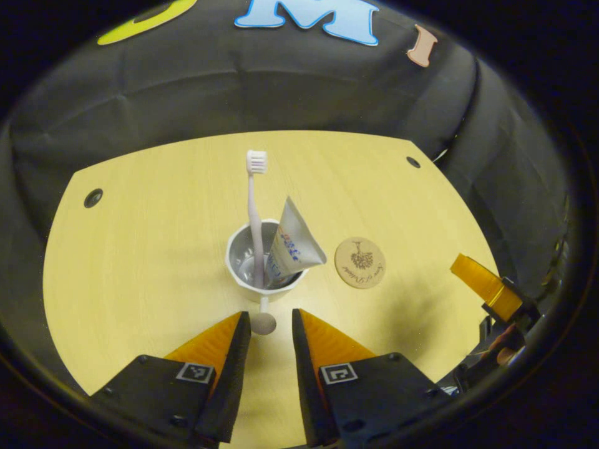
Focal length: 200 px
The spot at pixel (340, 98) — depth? About 48.4 centimetres
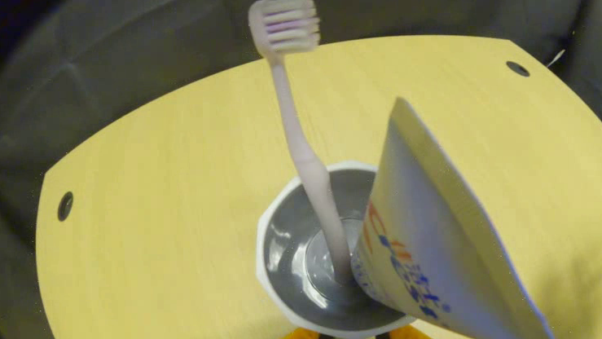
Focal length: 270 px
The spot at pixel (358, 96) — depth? About 32.2 centimetres
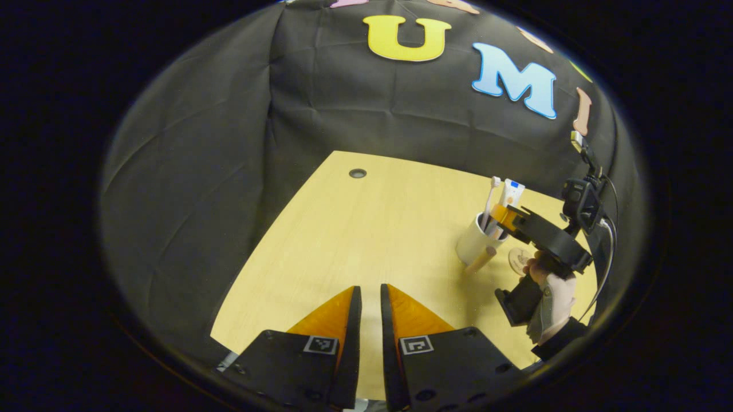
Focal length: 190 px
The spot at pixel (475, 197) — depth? About 49.4 centimetres
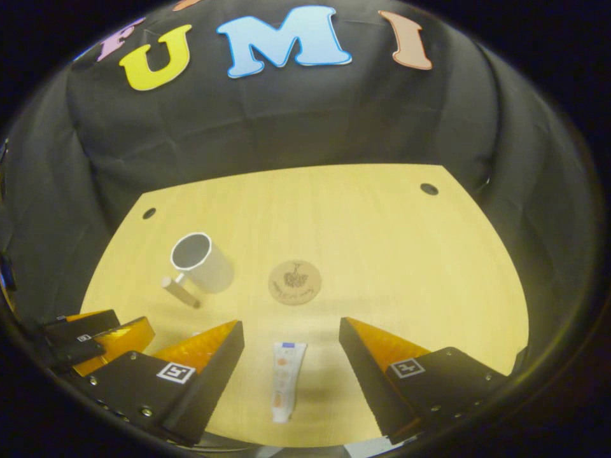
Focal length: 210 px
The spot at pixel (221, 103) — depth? About 46.5 centimetres
